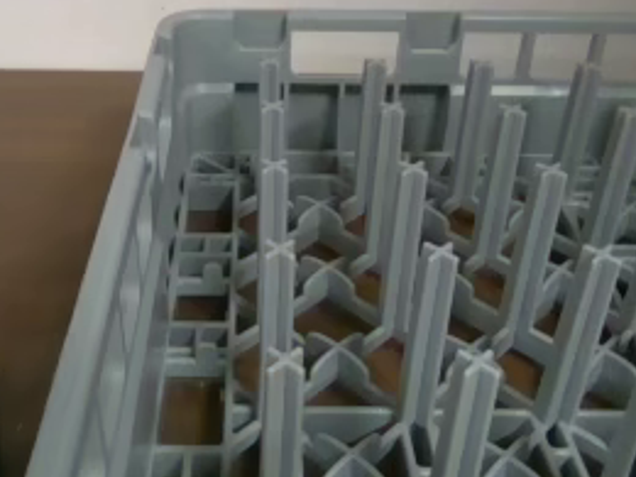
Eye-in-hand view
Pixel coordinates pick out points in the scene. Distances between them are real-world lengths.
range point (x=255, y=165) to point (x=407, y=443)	20 centimetres.
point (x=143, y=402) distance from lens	27 centimetres.
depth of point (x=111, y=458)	22 centimetres.
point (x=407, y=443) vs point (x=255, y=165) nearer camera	Point (x=407, y=443).
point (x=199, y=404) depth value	32 centimetres.
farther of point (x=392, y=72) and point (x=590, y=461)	Point (x=392, y=72).
